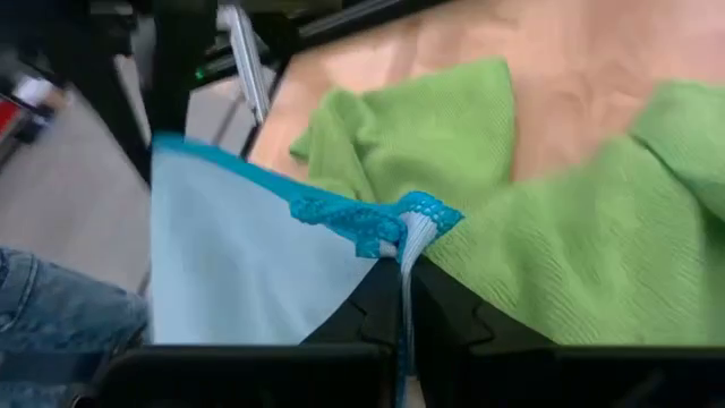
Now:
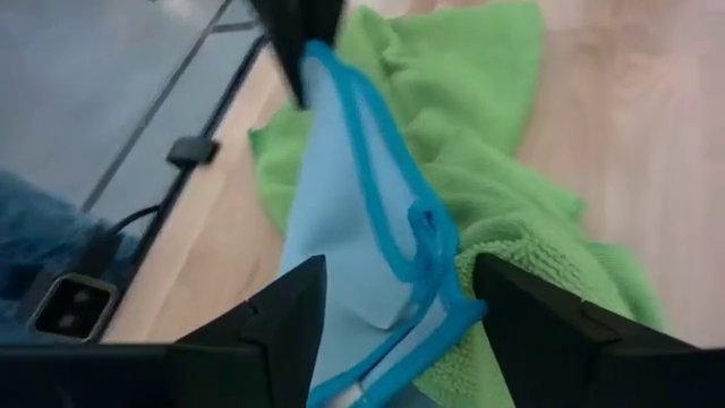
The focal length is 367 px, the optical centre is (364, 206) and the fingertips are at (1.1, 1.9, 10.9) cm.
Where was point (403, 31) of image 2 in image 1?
[379, 104]
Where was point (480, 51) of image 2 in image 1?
[453, 115]
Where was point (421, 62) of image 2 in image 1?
[395, 136]
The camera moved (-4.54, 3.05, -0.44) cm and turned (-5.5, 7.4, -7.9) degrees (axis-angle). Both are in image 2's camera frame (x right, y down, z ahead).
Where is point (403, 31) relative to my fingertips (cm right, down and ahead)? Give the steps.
Match in image 1: (379, 104)
Lens distortion: small
Without the rotation = (379, 104) rotated by (5.5, -7.4, 7.9) degrees = (348, 65)
Shift in x = 348 - 403 = -55 px
Pixels from centre = 348 - 364 = -16 px
Depth = (focal length * move right - pixels from centre * move ahead) / shift = (367 * (-4.54) - (-16) * (-0.44)) / (-55) = (-1666.18 - 7.04) / (-55) = -1673.22 / (-55) = 30.4 cm
Right of the camera = (x - centre x) * depth / focal length = (403 - 364) * 30.4 / 367 = 3.2 cm
Down from the camera = (y - centre y) * depth / focal length = (31 - 206) * 30.4 / 367 = -14.5 cm
From the fingertips = (right, down, depth) - fingertips = (3.2, -14.5, 30.4) - (1.1, 1.9, 10.9) = (2.1, -16.4, 19.5) cm
Would closing now pinch that exact spot? no
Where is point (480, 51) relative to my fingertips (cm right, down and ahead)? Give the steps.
Match in image 1: (453, 115)
Lens distortion: small
Without the rotation = (453, 115) rotated by (5.5, -7.4, 7.9) degrees = (420, 89)
Shift in x = 420 - 480 = -60 px
Pixels from centre = 420 - 364 = 56 px
Depth = (focal length * move right - pixels from centre * move ahead) / shift = (367 * (-4.54) - 56 * (-0.44)) / (-60) = (-1666.18 - (-24.64)) / (-60) = -1641.54 / (-60) = 27.4 cm
Right of the camera = (x - centre x) * depth / focal length = (480 - 364) * 27.4 / 367 = 8.7 cm
Down from the camera = (y - centre y) * depth / focal length = (51 - 206) * 27.4 / 367 = -11.6 cm
From the fingertips = (right, down, depth) - fingertips = (8.7, -11.6, 27.4) - (1.1, 1.9, 10.9) = (7.6, -13.5, 16.5) cm
Would closing now pinch that exact spot? no
